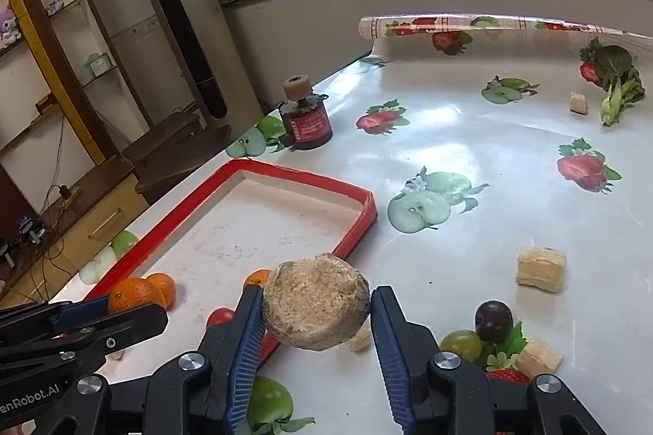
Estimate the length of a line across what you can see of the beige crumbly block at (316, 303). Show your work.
Physical size ≈ 3.3 cm
Opposite edges: (316, 256), (316, 351)
Size in the image = 351 - 256 = 95 px
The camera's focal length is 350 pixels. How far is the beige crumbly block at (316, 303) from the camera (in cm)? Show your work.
Distance = focal length * physical size / size in the image = 350 * 3.3 / 95 = 12.2 cm
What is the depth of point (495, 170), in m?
0.322
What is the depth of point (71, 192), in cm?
163.4
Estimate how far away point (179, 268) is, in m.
0.344
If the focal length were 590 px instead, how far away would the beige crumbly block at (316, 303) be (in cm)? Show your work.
Distance = focal length * physical size / size in the image = 590 * 3.3 / 95 = 20.5 cm
